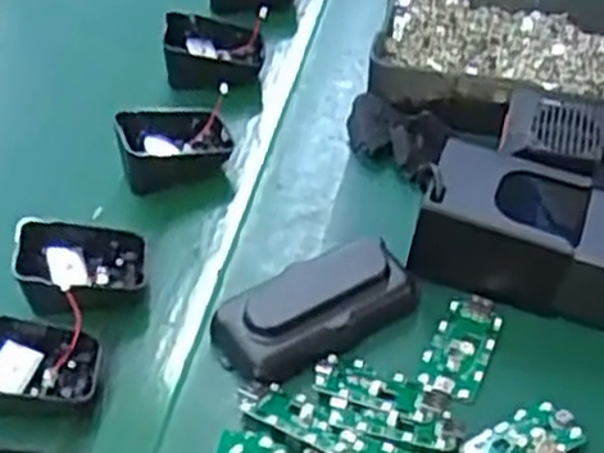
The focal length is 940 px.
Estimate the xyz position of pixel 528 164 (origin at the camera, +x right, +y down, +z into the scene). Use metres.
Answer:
(0.124, -0.033, 0.513)

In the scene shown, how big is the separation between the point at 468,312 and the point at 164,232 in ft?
0.618

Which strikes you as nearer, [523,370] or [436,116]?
[523,370]

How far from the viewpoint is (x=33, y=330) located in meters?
0.482

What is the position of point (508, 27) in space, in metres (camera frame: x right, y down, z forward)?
(0.142, -0.136, 0.649)

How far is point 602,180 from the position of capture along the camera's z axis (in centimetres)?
51.4

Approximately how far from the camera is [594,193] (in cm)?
50.4

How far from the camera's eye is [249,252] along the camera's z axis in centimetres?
53.4

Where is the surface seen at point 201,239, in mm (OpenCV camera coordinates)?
(-59, 8, 555)

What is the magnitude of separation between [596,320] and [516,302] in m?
0.043

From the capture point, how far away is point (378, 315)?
1.625 ft

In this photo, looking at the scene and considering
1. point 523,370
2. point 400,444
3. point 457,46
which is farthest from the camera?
point 457,46

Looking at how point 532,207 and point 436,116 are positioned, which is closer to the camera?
point 532,207

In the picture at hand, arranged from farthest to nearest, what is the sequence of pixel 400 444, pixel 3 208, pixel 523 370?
pixel 3 208, pixel 523 370, pixel 400 444

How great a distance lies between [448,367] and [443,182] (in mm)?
97

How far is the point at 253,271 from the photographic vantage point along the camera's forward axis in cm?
52.2

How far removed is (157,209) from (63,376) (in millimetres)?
138

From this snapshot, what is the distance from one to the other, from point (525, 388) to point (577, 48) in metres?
0.260

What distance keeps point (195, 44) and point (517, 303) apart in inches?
11.20

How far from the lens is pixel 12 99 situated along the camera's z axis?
684mm

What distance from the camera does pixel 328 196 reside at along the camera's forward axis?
567mm

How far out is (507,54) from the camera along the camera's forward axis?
2.075 feet

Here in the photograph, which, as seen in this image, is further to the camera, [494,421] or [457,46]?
[457,46]
